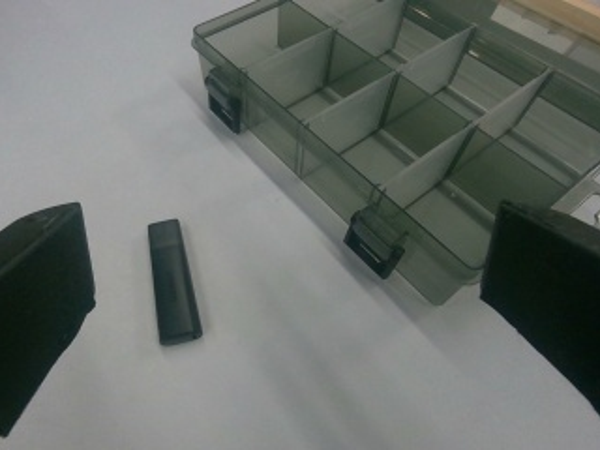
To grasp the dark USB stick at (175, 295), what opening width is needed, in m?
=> 0.016m
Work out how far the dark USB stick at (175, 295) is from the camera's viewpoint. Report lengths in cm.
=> 17.9cm
